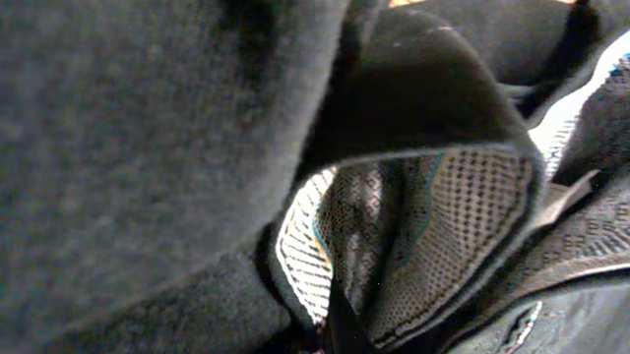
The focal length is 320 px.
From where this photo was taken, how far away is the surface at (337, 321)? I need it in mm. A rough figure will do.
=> about 65 millimeters
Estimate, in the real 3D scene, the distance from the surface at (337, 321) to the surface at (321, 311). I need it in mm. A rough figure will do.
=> about 8 millimeters
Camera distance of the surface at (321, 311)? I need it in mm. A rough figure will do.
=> about 73 millimeters
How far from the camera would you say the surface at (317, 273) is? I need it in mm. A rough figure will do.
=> about 76 millimeters
